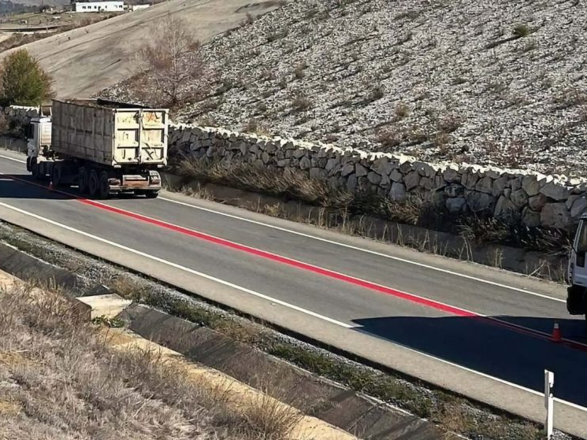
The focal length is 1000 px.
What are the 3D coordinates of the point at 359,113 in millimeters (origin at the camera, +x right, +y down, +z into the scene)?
(2443, -3930, 36986)

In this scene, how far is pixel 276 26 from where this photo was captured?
57.9 metres

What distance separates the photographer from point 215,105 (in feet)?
145

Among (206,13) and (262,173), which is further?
(206,13)

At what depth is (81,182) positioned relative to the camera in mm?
30040

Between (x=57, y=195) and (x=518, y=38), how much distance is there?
2232 cm

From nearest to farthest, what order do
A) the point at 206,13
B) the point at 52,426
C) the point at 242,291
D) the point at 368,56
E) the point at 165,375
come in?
the point at 52,426, the point at 165,375, the point at 242,291, the point at 368,56, the point at 206,13

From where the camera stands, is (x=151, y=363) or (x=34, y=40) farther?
(x=34, y=40)

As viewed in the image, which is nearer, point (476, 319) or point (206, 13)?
point (476, 319)

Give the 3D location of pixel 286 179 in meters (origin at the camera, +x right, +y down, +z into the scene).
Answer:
(-0.20, -1.14, 28.27)

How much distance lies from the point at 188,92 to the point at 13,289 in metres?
32.7

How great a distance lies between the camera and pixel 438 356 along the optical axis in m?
13.7

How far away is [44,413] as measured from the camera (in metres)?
9.07

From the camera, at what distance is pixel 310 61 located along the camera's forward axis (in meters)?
48.1

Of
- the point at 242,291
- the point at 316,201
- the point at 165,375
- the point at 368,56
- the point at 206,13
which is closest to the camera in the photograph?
the point at 165,375

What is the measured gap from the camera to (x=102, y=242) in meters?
21.8

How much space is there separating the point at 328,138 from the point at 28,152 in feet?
33.3

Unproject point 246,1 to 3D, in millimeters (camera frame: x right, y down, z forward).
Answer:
(-3222, -14871, 68000)

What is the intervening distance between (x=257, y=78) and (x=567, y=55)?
49.4ft

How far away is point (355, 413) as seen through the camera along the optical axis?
39.3 feet

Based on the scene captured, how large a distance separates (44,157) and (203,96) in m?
15.1

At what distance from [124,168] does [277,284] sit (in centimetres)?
1187

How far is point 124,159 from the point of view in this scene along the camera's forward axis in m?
28.5
